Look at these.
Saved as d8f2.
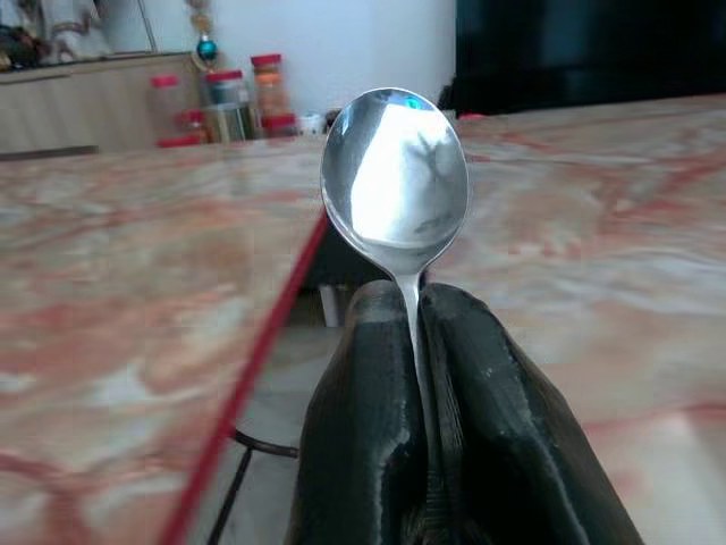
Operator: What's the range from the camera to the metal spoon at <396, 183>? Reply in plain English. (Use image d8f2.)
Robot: The metal spoon at <396, 183> has a depth from the camera of 11.8 centimetres.
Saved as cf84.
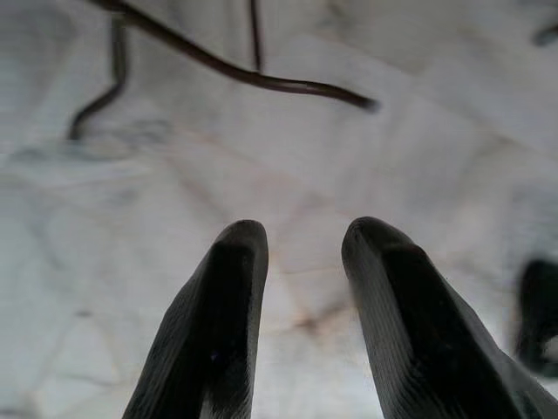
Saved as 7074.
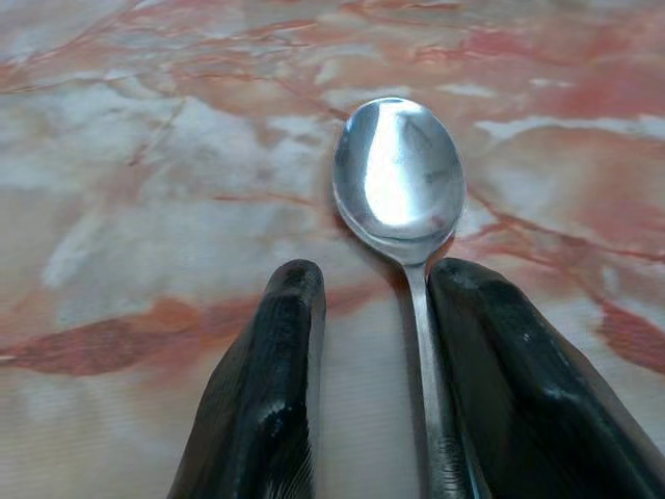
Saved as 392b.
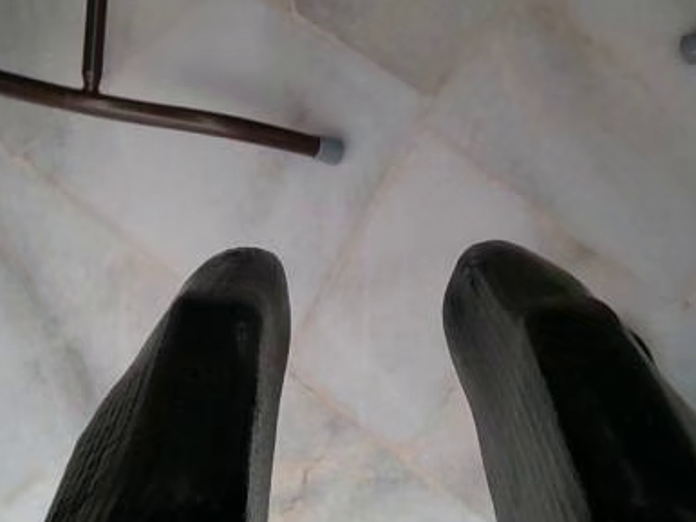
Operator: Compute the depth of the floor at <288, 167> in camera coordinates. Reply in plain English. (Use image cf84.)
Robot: The floor at <288, 167> sits 72.9 centimetres from the camera.
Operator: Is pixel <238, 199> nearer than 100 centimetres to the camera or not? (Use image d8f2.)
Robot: yes
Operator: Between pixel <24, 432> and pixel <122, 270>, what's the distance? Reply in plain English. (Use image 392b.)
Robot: The vector from pixel <24, 432> to pixel <122, 270> has a length of 21.0 centimetres.
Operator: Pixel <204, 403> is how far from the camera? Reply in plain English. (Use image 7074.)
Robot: Relative to the camera, pixel <204, 403> sits at a depth of 6.8 centimetres.
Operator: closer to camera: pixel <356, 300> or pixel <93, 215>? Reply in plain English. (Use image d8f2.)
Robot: Looking at pixel <356, 300> and pixel <93, 215>, what sits nearer the lens is pixel <356, 300>.
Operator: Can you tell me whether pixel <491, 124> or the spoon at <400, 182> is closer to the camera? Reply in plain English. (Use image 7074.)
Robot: Comparing pixel <491, 124> with the spoon at <400, 182>, the nearer to the camera is the spoon at <400, 182>.
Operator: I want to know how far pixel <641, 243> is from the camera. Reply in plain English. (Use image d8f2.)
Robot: The camera sees pixel <641, 243> at a depth of 33.2 centimetres.
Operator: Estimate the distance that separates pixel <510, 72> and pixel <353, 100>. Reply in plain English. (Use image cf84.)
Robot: In the real scene, pixel <510, 72> and pixel <353, 100> are separated by 38.2 centimetres, point to point.
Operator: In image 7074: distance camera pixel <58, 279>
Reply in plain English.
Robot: Measured from the camera, pixel <58, 279> is 12.6 centimetres away.
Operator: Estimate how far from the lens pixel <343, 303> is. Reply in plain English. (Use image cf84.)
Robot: Pixel <343, 303> has a depth from the camera of 65.7 centimetres.
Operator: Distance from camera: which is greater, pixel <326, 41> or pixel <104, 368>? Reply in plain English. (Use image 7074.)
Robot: Comparing pixel <326, 41> with pixel <104, 368>, the object at greater depth is pixel <326, 41>.
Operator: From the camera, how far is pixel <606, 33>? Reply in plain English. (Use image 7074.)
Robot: The estimated depth of pixel <606, 33> from the camera is 20.6 centimetres.
